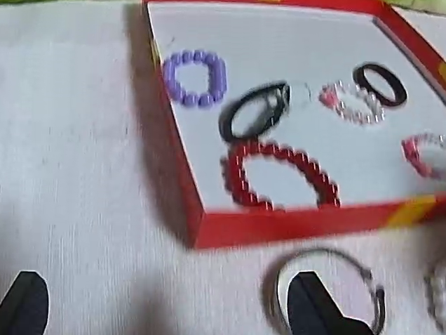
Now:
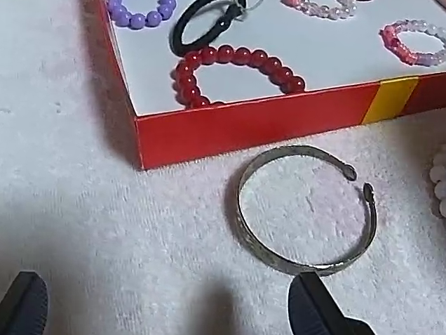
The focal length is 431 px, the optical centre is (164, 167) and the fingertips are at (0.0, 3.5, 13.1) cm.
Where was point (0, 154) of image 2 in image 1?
[49, 209]
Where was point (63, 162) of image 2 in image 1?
[115, 230]
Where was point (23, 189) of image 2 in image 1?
[74, 249]
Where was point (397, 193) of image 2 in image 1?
[402, 295]
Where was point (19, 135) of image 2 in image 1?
[70, 193]
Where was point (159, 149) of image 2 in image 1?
[208, 234]
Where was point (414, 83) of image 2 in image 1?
[431, 204]
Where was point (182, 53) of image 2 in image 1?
[231, 141]
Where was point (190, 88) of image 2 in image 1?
[239, 179]
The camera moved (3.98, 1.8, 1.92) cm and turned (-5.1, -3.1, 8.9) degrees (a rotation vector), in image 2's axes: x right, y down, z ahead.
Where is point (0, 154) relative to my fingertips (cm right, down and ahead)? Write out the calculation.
In image 1: (49, 209)
Lens distortion: too large to triangulate
Depth ≈ 21.4 cm
Right of the camera ≈ -8.6 cm
Down from the camera ≈ -0.7 cm
From the fingertips = (right, down, depth) − fingertips = (-8.6, -0.7, 21.4) − (0.0, 3.5, 13.1) = (-8.6, -4.2, 8.3) cm
Between the fingers? no
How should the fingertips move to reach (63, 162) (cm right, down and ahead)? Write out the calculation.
In image 1: (115, 230)
Lens distortion: small
With the camera's turn undone = (115, 230) rotated by (5.1, 3.1, -8.9) degrees = (146, 196)
Parallax in x = 146 − 63 = 83 px
Pixels from centre = 146 − 164 = -18 px
Depth = (focal length × move right − pixels from centre × move ahead) ÷ parallax = (431 × 3.98 − (-18) × 1.92) ÷ 83 = (1715.38 − (-34.56)) ÷ 83 = 1749.94 ÷ 83 = 21.1 cm
Right of the camera = (x − centre x) × depth ÷ focal length = (63 − 164) × 21.1 ÷ 431 = -4.9 cm
Down from the camera = (y − centre y) × depth ÷ focal length = (162 − 167) × 21.1 ÷ 431 = -0.2 cm
From the fingertips = (right, down, depth) − fingertips = (-4.9, -0.2, 21.1) − (0.0, 3.5, 13.1) = (-4.9, -3.7, 8.0) cm
Between the fingers? no
